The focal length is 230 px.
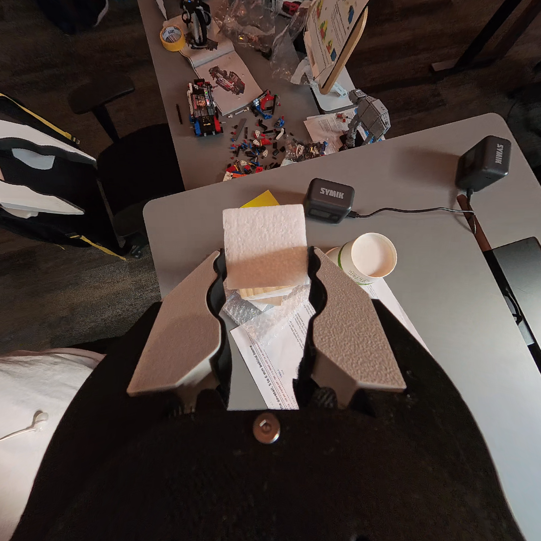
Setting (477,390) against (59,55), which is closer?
(477,390)

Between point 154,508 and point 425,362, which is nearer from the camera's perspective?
point 154,508

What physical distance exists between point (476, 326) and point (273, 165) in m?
0.753

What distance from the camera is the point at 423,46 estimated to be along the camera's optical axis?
182.8 centimetres

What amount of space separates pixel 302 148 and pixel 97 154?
1524mm

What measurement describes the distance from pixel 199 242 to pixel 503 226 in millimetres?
574

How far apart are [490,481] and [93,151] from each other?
83.84 inches

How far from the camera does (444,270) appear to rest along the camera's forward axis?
16.25 inches

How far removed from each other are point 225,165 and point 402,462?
924 millimetres

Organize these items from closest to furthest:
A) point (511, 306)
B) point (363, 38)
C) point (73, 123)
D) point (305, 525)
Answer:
point (305, 525)
point (511, 306)
point (73, 123)
point (363, 38)

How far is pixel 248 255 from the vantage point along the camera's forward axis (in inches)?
5.37

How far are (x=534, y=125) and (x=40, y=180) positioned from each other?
3.001 metres

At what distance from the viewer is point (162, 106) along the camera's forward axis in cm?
161.8

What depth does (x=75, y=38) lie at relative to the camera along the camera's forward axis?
5.601 feet

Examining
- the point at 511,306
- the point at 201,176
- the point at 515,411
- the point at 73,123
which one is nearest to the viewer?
the point at 515,411

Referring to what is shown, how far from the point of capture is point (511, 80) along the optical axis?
1.797 m

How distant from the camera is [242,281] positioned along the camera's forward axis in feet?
0.446

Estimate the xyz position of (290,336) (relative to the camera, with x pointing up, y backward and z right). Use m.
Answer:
(-0.111, -0.382, 0.034)

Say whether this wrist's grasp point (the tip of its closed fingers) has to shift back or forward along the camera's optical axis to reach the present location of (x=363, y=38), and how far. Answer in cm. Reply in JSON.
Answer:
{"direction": "forward", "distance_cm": 166.3}

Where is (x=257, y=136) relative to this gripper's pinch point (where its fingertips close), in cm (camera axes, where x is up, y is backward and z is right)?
(49.7, -71.0, -4.9)

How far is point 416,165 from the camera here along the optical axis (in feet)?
1.475

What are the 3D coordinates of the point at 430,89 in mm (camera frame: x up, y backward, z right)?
(1396, -1750, 1237)

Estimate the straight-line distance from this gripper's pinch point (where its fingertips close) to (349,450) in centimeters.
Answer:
11.9

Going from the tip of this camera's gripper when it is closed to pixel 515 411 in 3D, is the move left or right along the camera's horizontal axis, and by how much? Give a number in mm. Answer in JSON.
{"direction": "right", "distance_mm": 404}

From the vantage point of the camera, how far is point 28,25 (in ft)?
5.617

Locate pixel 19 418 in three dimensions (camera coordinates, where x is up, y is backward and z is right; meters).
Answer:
(-0.190, -0.290, -0.321)

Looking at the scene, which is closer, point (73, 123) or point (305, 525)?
point (305, 525)
